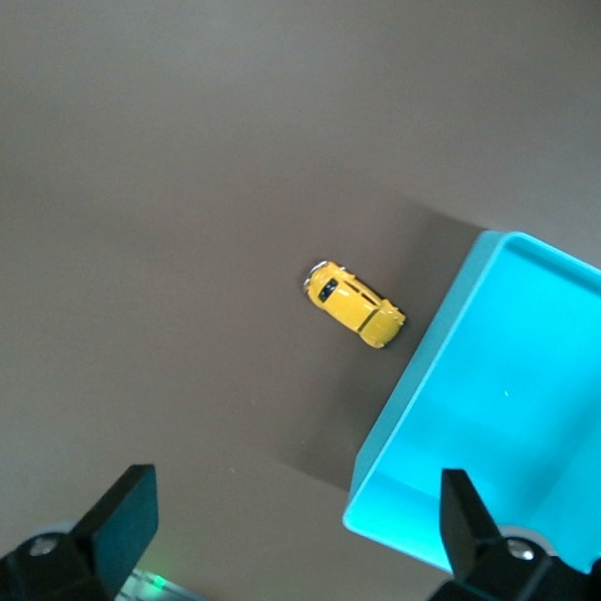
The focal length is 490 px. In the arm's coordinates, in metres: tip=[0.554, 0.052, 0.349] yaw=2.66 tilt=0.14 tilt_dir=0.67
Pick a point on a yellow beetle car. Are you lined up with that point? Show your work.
Yellow beetle car: pixel (333, 288)
Where the gripper would land: (339, 284)
Offset right in the image ≈ -0.006 m
Offset up in the image ≈ -0.004 m
Image right, in the arm's axes = (cos(yaw), sin(yaw)) = (cos(2.66), sin(2.66)) = (-0.886, 0.463)
Image up, in the arm's axes = (-sin(yaw), cos(yaw)) = (-0.463, -0.886)
Move = offset right × image right + offset up × image up = -0.006 × (-0.886, 0.463) + (-0.004) × (-0.463, -0.886) = (0.007, 0.001) m
Target = tip + move = (0.554, 0.052) + (0.007, 0.001) = (0.561, 0.053) m
Length of the move = √(0.007² + 0.001²) = 0.007 m
Lined up (within 0.02 m)? 0.007 < 0.02, so yes
